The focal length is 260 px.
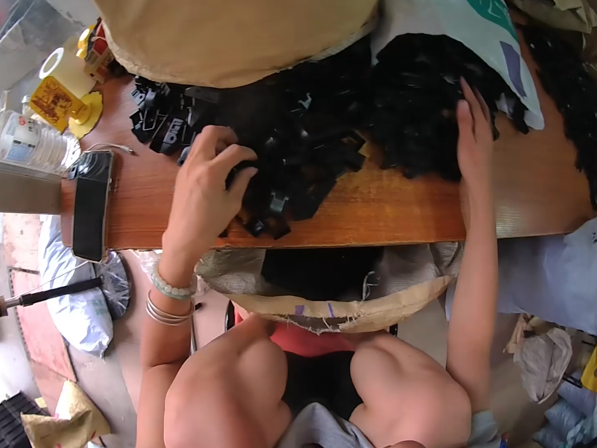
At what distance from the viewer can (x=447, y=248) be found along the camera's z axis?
36.7 cm

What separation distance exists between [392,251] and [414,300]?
13.2cm

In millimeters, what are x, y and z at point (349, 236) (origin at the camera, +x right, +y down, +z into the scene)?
(62, 15, 304)

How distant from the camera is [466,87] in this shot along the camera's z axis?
0.784ft

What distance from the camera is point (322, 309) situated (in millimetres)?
313

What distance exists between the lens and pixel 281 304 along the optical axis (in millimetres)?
302

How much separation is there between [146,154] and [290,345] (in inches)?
17.16

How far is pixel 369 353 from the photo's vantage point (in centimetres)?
27.4

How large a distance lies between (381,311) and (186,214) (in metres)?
0.255

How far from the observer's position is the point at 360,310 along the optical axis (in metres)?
0.309

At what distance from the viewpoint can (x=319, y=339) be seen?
0.496 metres

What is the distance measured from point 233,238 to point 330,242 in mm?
115

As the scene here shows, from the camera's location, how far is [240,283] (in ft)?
1.108

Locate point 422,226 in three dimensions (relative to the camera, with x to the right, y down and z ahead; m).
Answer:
(0.161, 0.003, 0.304)

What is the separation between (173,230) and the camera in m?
0.222

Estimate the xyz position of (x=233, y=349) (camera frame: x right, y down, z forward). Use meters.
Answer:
(-0.070, 0.138, 0.249)
